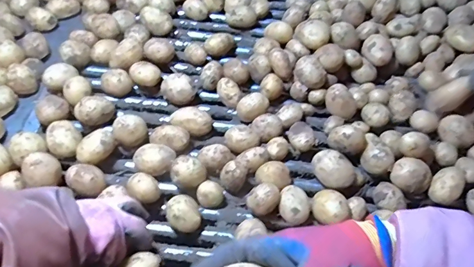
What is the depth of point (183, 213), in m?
0.499
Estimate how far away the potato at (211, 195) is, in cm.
54.5
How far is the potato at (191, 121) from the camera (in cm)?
60.9
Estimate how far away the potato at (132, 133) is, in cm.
59.1
